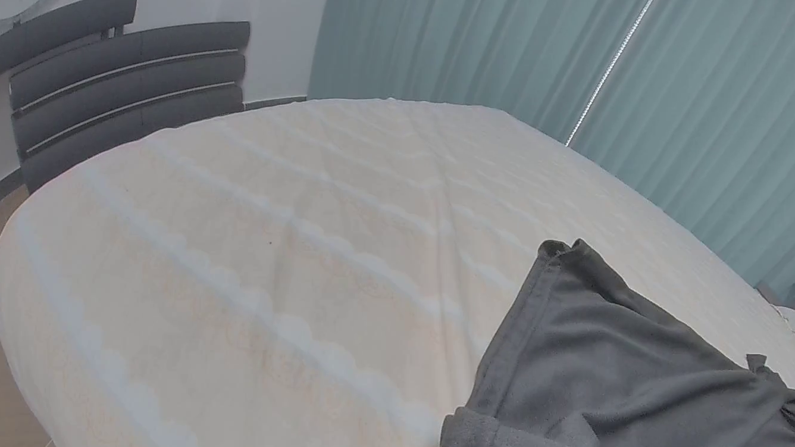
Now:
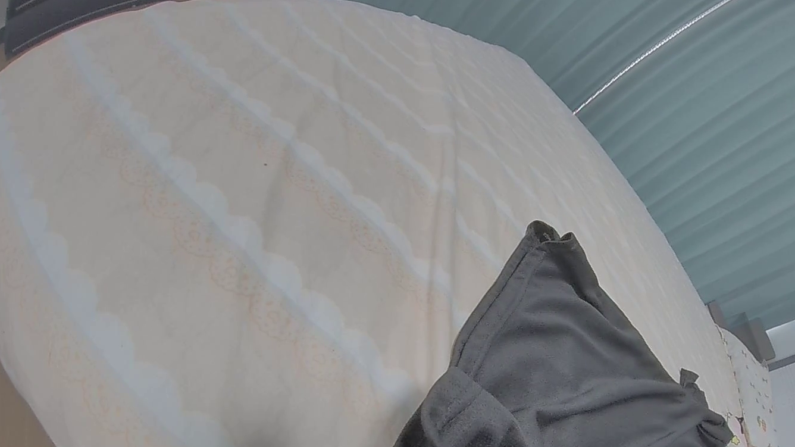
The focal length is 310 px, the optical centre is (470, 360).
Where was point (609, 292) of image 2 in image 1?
[641, 292]
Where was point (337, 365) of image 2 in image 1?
[353, 405]
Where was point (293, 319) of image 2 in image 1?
[306, 368]
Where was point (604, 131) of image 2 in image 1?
[599, 152]
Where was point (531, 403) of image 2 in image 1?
[577, 416]
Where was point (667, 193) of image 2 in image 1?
[678, 190]
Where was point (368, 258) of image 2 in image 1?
[375, 304]
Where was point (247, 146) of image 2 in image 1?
[252, 231]
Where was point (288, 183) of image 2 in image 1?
[293, 254]
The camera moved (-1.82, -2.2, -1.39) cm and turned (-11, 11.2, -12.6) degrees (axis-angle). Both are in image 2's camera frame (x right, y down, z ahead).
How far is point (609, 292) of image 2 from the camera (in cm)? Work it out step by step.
Same point in image 1: (641, 292)
Lens distortion: too large to triangulate
Depth by eye ≈ 39.3 cm
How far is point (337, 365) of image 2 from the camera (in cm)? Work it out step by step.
Same point in image 1: (353, 405)
Lens distortion: small
Corrected for the turn = (353, 405) rotated by (11, -11.2, 12.6) degrees = (277, 311)
Shift in x = 277 − 337 = -60 px
Pixels from centre = 277 − 470 = -193 px
Depth = (focal length × move right − pixels from centre × move ahead) / shift = (310 × (-1.82) − (-193) × (-1.39)) / (-60) = (-564.2 − 268.27) / (-60) = -832.47 / (-60) = 13.9 cm
